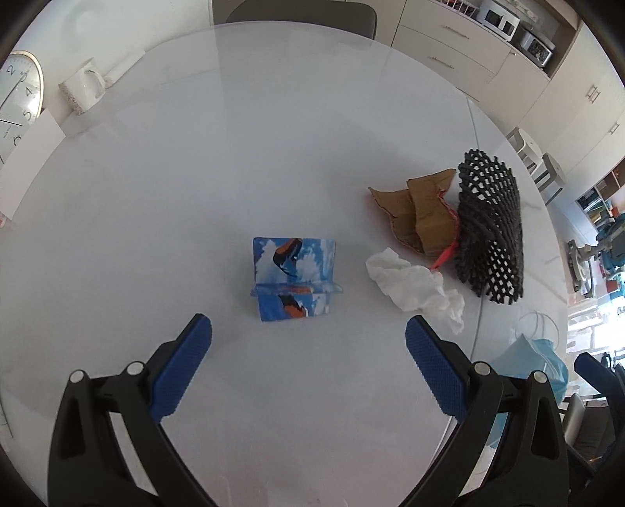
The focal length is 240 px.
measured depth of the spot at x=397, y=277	0.161 m
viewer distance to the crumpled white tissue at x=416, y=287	0.151 m
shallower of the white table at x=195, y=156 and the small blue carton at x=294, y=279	The small blue carton
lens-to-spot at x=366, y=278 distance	0.185 m
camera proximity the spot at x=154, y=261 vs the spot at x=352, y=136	The spot at x=154, y=261
